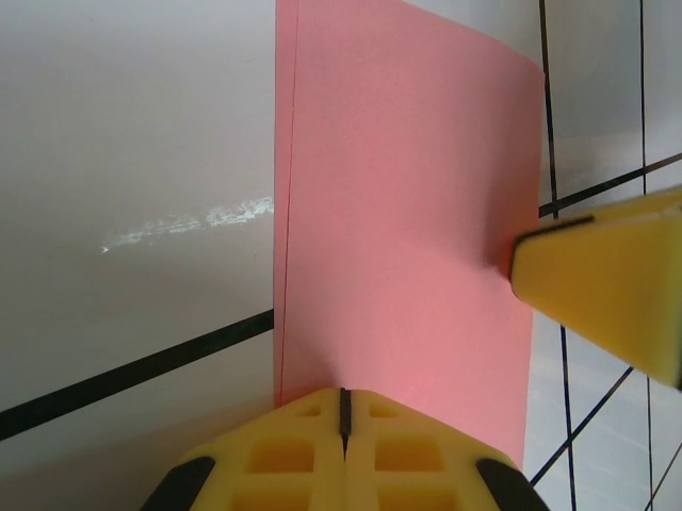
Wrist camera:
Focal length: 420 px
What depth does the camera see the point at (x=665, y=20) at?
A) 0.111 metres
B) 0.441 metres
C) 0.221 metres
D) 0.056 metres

C

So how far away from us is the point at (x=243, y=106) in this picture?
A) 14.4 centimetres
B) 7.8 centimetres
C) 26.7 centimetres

B

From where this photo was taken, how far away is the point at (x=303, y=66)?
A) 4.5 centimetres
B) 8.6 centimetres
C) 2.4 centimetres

B

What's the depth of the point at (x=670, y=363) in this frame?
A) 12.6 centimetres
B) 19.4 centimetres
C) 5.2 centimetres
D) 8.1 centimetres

D

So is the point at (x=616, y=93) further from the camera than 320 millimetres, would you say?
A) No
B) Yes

A

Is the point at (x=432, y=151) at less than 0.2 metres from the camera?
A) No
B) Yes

B

